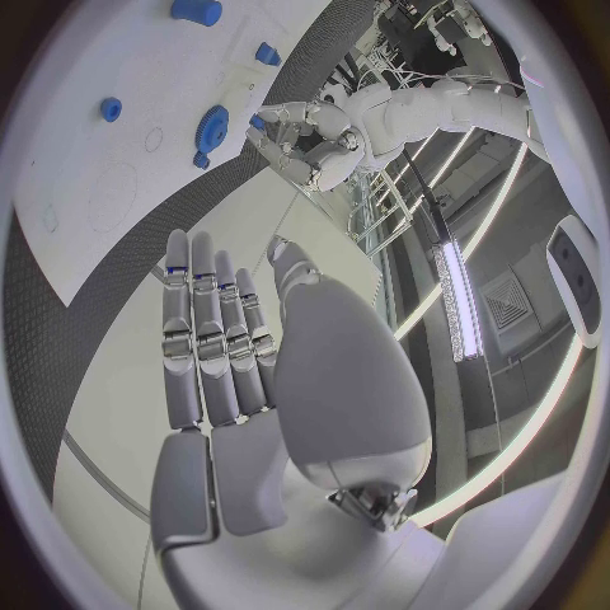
Query: What's the distance from my viewpoint to the point at column 253, row 207? Answer in a sentence.
Result: The distance between the lens and the point at column 253, row 207 is 108 cm.
Query: Tell me the distance between the camera and the point at column 328, row 267. Answer in a sentence.
Result: In camera coordinates, the point at column 328, row 267 has a depth of 131 cm.
Query: What is the distance between the camera and the point at column 270, row 186? Answer in a sentence.
Result: The z-distance from the camera to the point at column 270, row 186 is 111 cm.
Query: Measure how far the point at column 376, row 238 and the point at column 264, row 219 are from each other. Answer in a sentence.
Result: From the point at column 376, row 238 to the point at column 264, row 219 it is 266 cm.
Query: Tell me how far it is between the point at column 270, row 186 and the point at column 328, row 267. Answer in a sentence.
Result: The distance from the point at column 270, row 186 to the point at column 328, row 267 is 66 cm.
Query: Find the real distance, not the image one, between the point at column 253, row 207 and the point at column 189, row 216. Answer in a sentence.
Result: A string stretched from the point at column 253, row 207 to the point at column 189, row 216 would measure 88 cm.
Query: What depth does the camera see the point at column 264, row 219 at? Answer in a sentence.
Result: In camera coordinates, the point at column 264, row 219 has a depth of 112 cm.
